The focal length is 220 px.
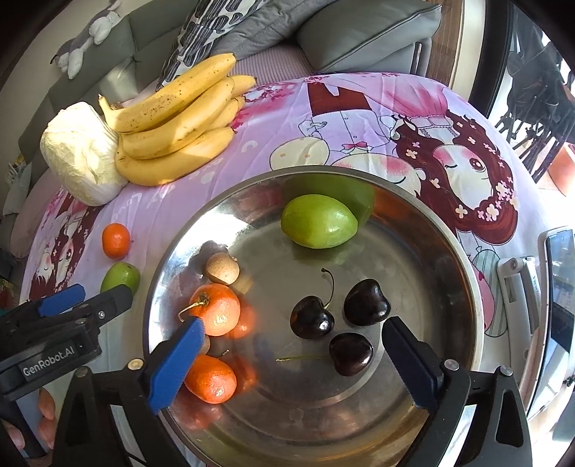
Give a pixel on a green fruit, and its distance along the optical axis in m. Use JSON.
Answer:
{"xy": [319, 221], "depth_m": 0.147}

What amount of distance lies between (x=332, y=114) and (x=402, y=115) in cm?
9.2

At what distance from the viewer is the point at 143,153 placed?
0.702 ft

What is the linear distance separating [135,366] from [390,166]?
0.754 feet

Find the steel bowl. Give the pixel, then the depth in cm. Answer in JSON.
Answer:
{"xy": [469, 287], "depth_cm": 10.2}

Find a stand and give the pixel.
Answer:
[518,305]

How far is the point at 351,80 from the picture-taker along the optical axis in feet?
0.964

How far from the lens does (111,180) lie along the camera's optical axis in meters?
0.236

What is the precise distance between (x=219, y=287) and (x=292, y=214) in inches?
2.78

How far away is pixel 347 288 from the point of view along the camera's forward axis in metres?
0.151

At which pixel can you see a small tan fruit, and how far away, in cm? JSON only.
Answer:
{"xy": [222, 268], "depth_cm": 15.3}

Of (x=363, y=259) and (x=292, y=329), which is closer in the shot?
(x=292, y=329)

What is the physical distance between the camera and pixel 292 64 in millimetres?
370

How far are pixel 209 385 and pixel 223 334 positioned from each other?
0.038 m

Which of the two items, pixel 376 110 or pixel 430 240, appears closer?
pixel 430 240

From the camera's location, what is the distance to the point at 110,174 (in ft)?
0.750

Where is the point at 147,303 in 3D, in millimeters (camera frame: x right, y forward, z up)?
(-106, 138, -50)

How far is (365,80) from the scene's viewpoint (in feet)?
0.952

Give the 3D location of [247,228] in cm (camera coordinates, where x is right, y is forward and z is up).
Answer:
(-3.3, 18.3, 0.4)

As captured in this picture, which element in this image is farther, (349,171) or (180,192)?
(180,192)

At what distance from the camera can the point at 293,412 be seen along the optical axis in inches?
4.51
